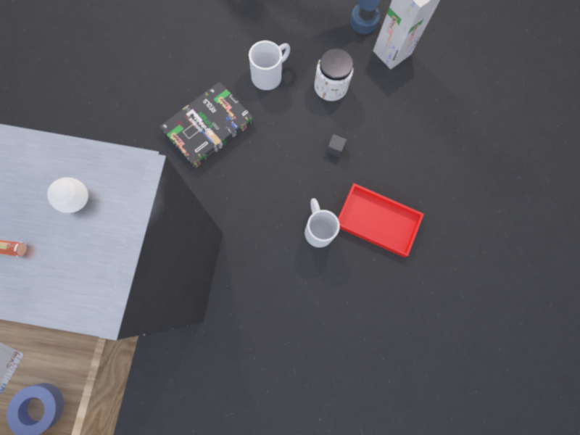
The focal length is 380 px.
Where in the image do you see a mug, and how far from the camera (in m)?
(267,59), 0.930 m

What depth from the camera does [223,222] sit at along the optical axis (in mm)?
852

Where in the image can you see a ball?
(67,195)

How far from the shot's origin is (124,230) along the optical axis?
0.391 meters

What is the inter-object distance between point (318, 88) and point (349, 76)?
3.24 inches

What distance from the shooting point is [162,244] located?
1.476 ft

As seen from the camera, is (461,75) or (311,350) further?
(461,75)

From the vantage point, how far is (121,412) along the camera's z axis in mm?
755

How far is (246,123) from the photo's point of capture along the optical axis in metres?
0.889

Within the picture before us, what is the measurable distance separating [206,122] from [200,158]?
88 mm

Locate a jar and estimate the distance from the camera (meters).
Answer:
(333,74), 0.839 meters

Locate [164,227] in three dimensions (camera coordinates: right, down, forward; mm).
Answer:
(-149, 12, 449)

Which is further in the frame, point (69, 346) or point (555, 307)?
point (555, 307)

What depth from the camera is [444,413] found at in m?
0.775

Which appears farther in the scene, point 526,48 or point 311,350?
point 526,48

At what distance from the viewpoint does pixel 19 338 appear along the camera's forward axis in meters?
0.495

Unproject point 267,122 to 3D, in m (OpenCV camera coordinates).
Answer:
(-0.055, -0.229, 0.912)

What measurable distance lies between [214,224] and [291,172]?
0.245 metres

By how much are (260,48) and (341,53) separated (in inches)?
7.46

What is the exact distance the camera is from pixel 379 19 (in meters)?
0.991
